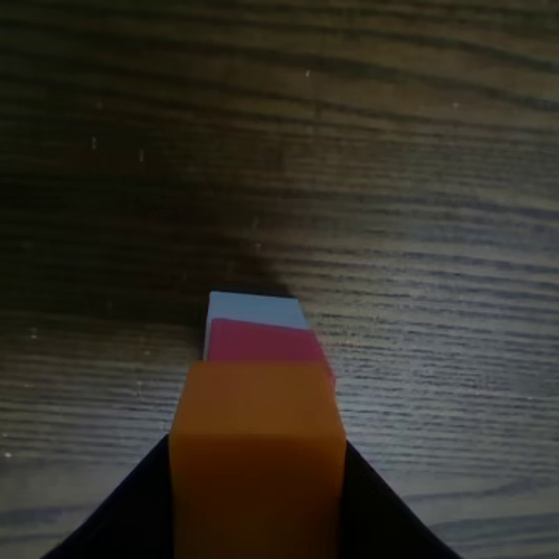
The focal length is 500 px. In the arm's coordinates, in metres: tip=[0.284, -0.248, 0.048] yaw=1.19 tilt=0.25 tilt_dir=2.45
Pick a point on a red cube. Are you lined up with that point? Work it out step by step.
Red cube: pixel (264, 345)
Where the gripper would land: (252, 466)
Offset right in the image ≈ 0.004 m
Offset up in the image ≈ 0.017 m
Image right, in the arm's axes = (cos(yaw), sin(yaw)) = (cos(1.19), sin(1.19)) = (0.372, 0.928)
Image up, in the arm's axes = (-sin(yaw), cos(yaw)) = (-0.928, 0.372)
Move = offset right × image right + offset up × image up = 0.004 × (0.372, 0.928) + 0.017 × (-0.928, 0.372) = (-0.014, 0.010) m
Target = tip + move = (0.284, -0.248) + (-0.014, 0.010) = (0.270, -0.238) m
Length of the move = √((-0.014)² + 0.010²) = 0.017 m
Lined up (within 0.02 m)? 0.017 < 0.02, so yes
